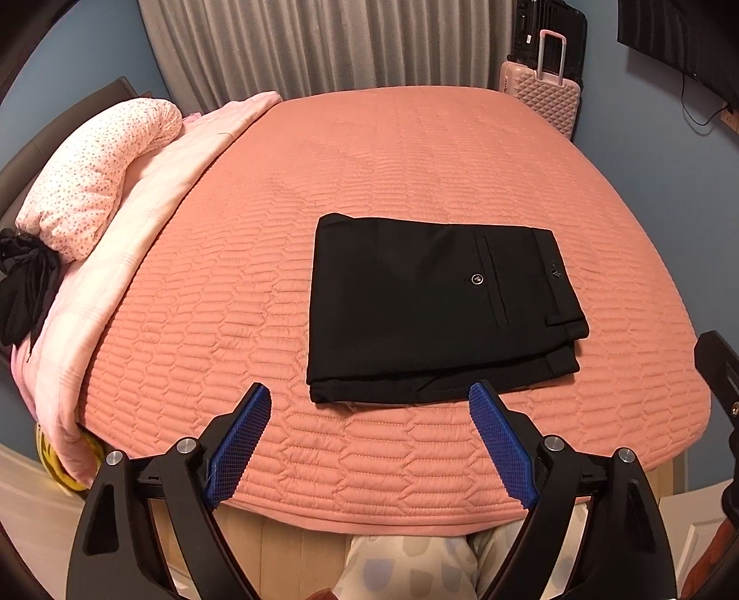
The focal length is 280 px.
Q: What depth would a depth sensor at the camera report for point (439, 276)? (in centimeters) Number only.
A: 37
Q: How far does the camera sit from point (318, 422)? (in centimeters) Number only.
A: 31
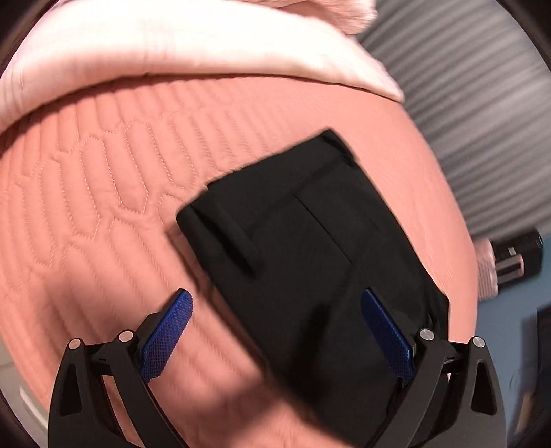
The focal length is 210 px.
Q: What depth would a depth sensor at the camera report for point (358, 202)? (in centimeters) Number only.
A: 18
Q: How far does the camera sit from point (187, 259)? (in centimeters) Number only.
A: 11
